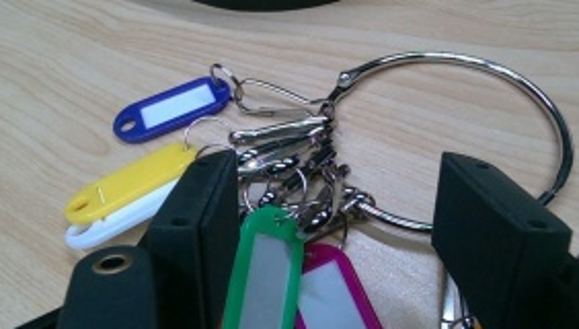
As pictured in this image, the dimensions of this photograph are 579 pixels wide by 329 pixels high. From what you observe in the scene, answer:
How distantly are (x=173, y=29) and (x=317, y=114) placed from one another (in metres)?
0.096

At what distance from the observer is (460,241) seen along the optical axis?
8.7cm

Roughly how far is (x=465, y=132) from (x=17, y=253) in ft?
0.515

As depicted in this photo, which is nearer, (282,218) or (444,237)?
(444,237)

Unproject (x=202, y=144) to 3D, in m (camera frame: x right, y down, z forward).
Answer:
(-0.032, -0.007, 0.166)

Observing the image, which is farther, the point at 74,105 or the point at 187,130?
the point at 74,105

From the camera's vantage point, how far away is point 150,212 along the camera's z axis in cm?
13.8

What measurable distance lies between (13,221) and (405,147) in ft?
0.453

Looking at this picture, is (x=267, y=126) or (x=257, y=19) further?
(x=257, y=19)

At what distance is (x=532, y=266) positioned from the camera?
7.0cm

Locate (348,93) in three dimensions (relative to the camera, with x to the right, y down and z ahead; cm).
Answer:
(2.3, -2.8, 17.6)

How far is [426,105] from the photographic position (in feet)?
0.553

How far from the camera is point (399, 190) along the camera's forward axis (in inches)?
5.75

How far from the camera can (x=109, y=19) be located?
8.95 inches

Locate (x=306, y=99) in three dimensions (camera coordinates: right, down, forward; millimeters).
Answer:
(7, -26, 177)

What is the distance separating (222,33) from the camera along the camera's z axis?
0.210 metres

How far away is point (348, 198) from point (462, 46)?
3.83 inches

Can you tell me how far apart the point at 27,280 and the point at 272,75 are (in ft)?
0.378

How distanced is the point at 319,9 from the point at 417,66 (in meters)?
0.061

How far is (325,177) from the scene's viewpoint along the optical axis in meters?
0.142

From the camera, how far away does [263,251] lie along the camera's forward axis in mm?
116

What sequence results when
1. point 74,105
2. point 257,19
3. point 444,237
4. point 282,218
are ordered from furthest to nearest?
point 257,19
point 74,105
point 282,218
point 444,237

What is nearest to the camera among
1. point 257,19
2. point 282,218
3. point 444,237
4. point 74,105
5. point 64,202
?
point 444,237
